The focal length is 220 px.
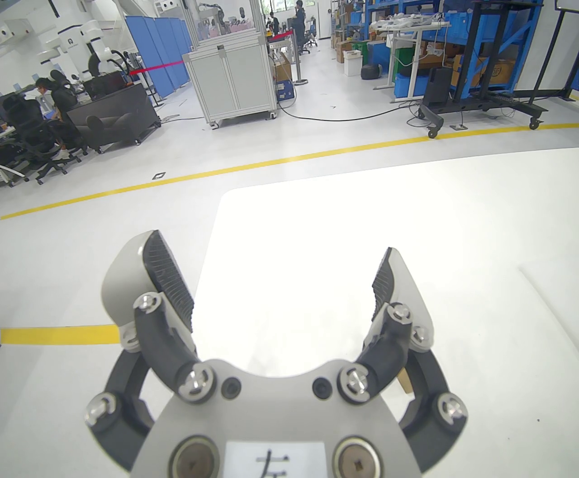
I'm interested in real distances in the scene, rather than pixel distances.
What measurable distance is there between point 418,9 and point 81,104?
4476 millimetres

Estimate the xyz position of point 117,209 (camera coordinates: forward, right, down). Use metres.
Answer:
(1.803, -1.408, -0.248)

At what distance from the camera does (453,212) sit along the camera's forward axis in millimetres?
330

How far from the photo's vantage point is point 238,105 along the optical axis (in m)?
2.738

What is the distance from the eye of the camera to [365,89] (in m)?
3.052

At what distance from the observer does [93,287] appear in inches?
48.59

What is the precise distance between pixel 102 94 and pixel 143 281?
3.834 m

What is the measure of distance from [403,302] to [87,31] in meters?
4.077

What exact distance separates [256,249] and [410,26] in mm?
3017

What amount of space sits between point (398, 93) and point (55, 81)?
434.3 cm

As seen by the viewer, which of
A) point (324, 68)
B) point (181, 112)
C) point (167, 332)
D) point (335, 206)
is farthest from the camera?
point (324, 68)

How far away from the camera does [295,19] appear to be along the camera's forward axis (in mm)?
5332

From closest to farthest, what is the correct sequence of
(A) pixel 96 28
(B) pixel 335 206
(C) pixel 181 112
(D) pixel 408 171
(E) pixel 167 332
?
(E) pixel 167 332 → (B) pixel 335 206 → (D) pixel 408 171 → (A) pixel 96 28 → (C) pixel 181 112

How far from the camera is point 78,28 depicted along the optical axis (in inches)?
87.95

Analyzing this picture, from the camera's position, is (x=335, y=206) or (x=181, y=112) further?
(x=181, y=112)

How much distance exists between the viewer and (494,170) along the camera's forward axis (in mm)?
379

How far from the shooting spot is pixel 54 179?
2658 mm

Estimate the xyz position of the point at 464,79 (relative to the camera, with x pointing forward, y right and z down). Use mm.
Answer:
(1727, 1586, -1380)

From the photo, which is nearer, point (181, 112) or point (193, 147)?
point (193, 147)

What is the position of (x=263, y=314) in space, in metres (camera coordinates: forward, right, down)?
(0.274, -0.023, 0.096)

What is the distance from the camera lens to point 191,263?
4.132 feet

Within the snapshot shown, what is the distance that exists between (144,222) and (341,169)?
1586 mm

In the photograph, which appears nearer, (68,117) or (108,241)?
(108,241)
